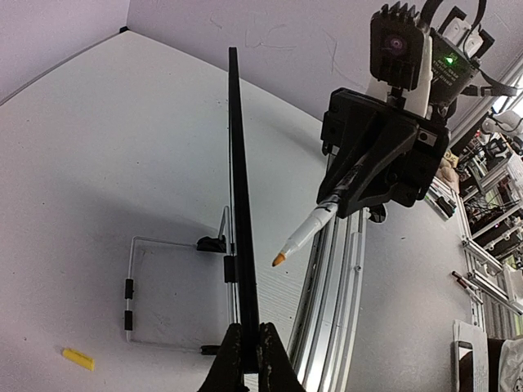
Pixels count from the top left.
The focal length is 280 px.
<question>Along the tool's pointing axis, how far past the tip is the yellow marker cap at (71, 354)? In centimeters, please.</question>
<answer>around 7.7 centimeters</answer>
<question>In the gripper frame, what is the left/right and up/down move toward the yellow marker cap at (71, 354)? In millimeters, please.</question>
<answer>left: 228 millimeters, then down: 205 millimeters</answer>
